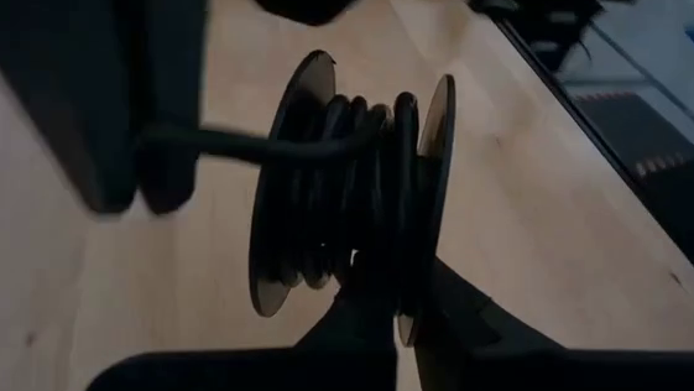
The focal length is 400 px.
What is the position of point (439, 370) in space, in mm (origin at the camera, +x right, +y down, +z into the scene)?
(17, 32, 72)

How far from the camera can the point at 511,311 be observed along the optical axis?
0.730 feet

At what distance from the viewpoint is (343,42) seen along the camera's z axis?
1.191 ft

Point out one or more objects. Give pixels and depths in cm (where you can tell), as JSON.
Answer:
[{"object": "black spool", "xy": [355, 187], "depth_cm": 9.3}, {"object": "thin black cord", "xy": [343, 146]}]

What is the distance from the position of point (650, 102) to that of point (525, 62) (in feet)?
6.514

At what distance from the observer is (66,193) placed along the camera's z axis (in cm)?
22.7

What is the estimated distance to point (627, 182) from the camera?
0.308 m

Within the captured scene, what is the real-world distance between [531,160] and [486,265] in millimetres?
113

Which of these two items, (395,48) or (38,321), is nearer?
(38,321)

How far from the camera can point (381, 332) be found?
2.47 inches

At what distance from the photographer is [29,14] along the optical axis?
0.206 feet

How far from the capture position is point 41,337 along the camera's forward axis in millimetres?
181

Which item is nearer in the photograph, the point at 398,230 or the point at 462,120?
the point at 398,230

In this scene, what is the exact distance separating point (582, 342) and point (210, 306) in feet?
0.663

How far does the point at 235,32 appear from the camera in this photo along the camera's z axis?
0.345 meters

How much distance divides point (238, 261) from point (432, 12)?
34.9 cm

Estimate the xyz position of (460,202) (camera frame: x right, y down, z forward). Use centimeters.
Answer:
(7.7, 0.5, 26.7)

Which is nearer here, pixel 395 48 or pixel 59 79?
pixel 59 79
